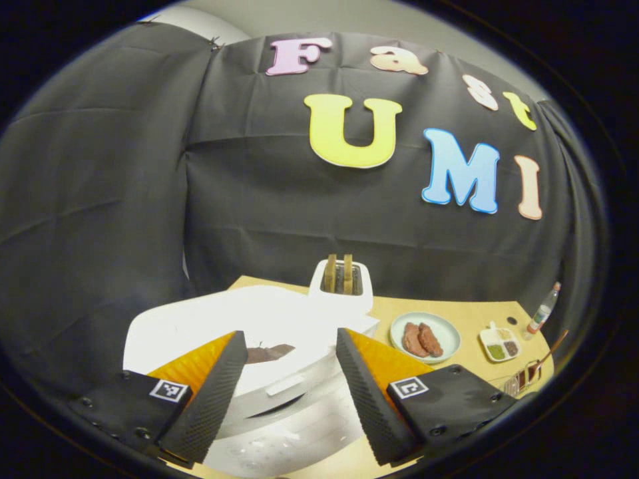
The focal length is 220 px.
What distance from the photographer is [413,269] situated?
756mm

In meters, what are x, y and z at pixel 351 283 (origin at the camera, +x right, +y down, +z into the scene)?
(0.072, 0.109, 0.462)

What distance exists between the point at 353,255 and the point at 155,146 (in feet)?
3.06

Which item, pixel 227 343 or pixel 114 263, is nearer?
pixel 227 343

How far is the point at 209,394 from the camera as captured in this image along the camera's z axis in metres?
0.06

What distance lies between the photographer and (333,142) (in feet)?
2.21

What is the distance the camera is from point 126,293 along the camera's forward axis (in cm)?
54.9

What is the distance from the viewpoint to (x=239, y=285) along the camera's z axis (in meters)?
0.74

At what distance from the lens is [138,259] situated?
0.61 m

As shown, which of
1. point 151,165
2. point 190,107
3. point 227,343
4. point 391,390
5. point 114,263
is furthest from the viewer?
point 190,107

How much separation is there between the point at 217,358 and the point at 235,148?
0.85m

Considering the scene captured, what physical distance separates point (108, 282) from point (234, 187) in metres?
0.66

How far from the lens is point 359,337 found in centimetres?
13.4

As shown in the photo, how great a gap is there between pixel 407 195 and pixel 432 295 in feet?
1.50

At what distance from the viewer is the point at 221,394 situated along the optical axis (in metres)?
0.07

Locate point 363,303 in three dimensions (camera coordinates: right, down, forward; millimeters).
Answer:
(87, 136, 381)

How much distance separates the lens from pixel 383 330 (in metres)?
0.54

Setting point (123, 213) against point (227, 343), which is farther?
point (123, 213)

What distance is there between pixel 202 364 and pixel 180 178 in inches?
37.04

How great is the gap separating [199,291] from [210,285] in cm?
10.1

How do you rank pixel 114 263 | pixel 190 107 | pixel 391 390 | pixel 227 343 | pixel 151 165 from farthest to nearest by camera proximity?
pixel 190 107 > pixel 151 165 > pixel 114 263 > pixel 227 343 > pixel 391 390

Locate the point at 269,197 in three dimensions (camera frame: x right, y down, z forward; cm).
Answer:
(-18.1, -17.7, 75.9)
